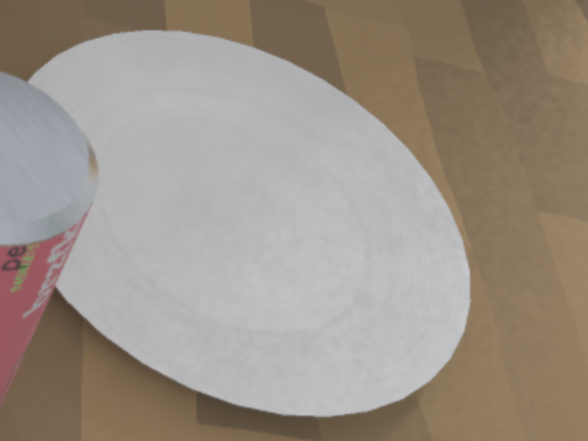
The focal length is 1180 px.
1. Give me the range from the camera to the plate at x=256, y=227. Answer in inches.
20.1
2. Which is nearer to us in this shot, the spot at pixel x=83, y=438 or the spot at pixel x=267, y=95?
spot at pixel x=83, y=438
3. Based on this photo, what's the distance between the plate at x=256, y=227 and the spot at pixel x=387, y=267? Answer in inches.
2.4
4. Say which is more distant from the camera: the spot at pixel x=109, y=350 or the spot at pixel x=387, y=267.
spot at pixel x=387, y=267
